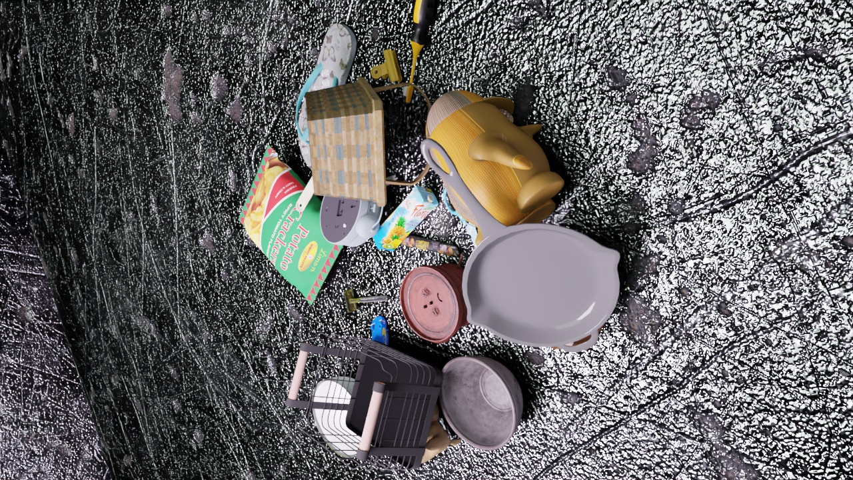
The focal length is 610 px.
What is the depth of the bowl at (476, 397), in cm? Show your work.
Edge pixels: (481, 356), (481, 449)
Real size ≈ 14.2 cm
Size in pixels = 449 - 356 = 93 px
Depth = focal length × real size / size in pixels = 610 × 14.2 / 93 = 93.1 cm
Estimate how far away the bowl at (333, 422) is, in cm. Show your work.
Edge pixels: (333, 377), (341, 456)
Real size ≈ 15.3 cm
Size in pixels = √((341 - 333)² + (456 - 377)²) = 79 px
Depth = focal length × real size / size in pixels = 610 × 15.3 / 79 = 118.1 cm
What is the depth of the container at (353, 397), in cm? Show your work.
Edge pixels: (290, 384), (432, 415)
Real size ≈ 23.1 cm
Size in pixels = √((432 - 290)² + (415 - 384)²) = 145 px
Depth = focal length × real size / size in pixels = 610 × 23.1 / 145 = 97.2 cm
